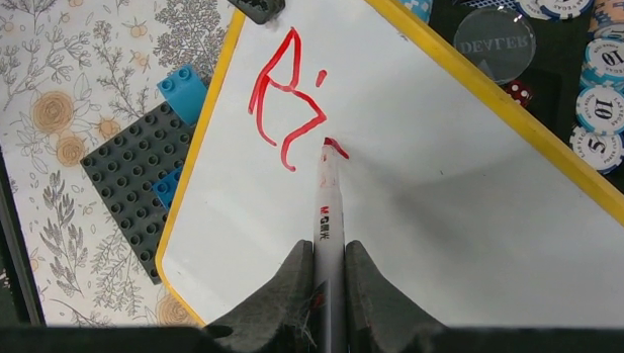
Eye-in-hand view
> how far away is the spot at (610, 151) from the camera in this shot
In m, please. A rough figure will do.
0.30 metres
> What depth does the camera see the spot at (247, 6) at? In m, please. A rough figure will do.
0.17 metres
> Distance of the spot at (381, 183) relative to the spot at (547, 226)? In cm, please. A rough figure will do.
6 centimetres
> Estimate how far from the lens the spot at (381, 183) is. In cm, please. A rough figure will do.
18 centimetres
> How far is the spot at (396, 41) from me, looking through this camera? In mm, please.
151 millimetres
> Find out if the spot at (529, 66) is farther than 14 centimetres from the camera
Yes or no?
yes
